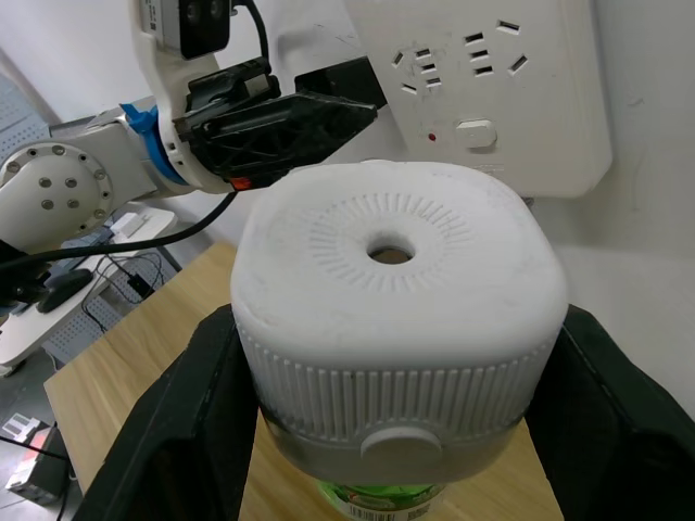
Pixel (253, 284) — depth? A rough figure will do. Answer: Close to 7cm.
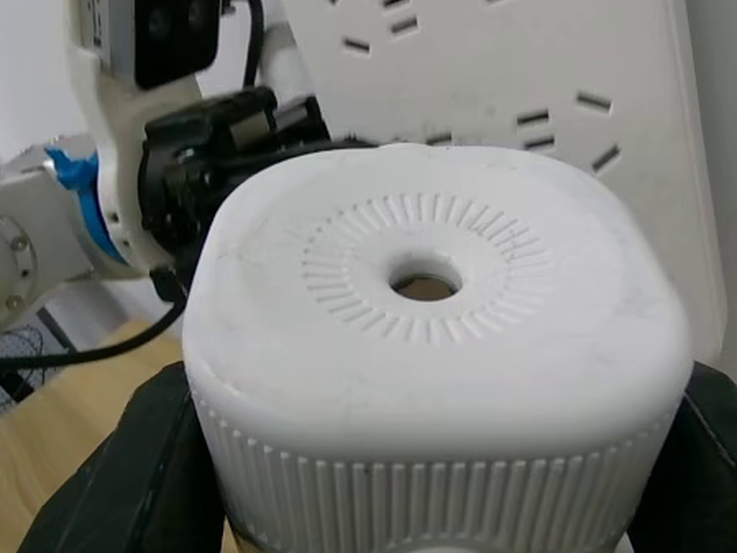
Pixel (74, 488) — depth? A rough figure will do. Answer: Close to 6cm.
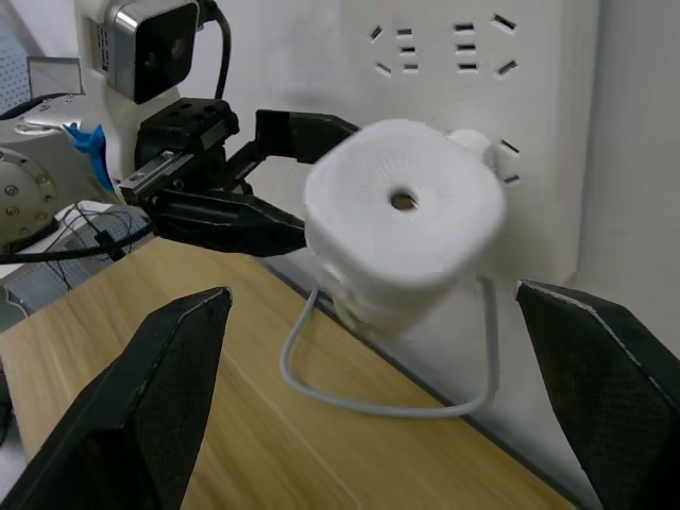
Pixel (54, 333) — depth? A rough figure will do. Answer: Close to 49cm.
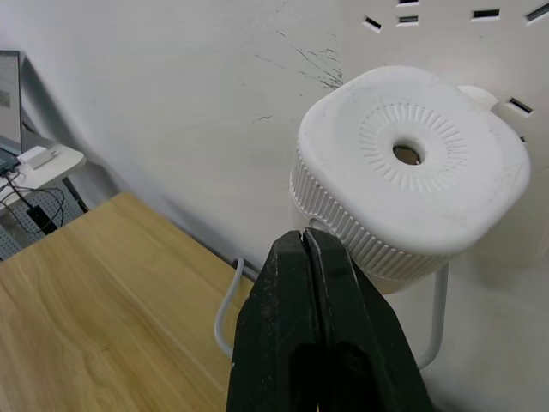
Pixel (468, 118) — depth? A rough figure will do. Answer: Close to 9cm.
